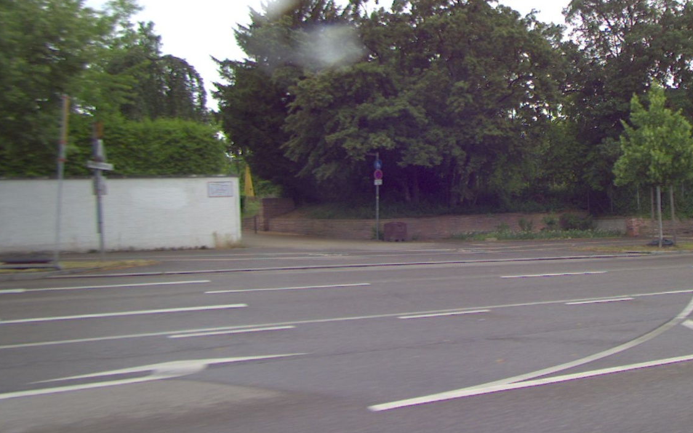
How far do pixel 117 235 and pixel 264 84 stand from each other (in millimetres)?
14466

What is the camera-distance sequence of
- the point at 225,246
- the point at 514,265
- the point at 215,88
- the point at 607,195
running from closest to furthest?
the point at 514,265 < the point at 225,246 < the point at 607,195 < the point at 215,88

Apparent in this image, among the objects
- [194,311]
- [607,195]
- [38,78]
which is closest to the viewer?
[194,311]

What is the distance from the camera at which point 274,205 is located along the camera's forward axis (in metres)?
35.5

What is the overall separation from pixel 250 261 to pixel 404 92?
14.3m

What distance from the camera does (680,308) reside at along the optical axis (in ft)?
26.6

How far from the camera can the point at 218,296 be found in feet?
31.5

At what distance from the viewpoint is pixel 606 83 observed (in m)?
29.5

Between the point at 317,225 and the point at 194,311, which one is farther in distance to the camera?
the point at 317,225

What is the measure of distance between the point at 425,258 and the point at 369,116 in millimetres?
12718

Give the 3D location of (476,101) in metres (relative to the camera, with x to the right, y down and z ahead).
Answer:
(6.18, -5.26, 28.10)

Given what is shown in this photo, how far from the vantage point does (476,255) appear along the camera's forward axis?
16326 mm

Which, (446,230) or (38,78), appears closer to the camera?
(38,78)

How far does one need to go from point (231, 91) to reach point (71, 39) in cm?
1699

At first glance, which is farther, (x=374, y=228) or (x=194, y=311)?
(x=374, y=228)

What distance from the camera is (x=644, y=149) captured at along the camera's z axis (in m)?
19.9

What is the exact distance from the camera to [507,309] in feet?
27.0

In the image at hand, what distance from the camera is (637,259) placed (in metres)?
15.2

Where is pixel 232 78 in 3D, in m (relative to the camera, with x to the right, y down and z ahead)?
(-5.80, -6.94, 32.77)

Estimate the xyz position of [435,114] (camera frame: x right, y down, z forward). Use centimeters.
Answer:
(421, -467, 2825)

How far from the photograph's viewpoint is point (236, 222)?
69.7 feet

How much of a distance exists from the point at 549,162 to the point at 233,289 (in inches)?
995

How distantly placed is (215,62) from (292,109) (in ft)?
15.6
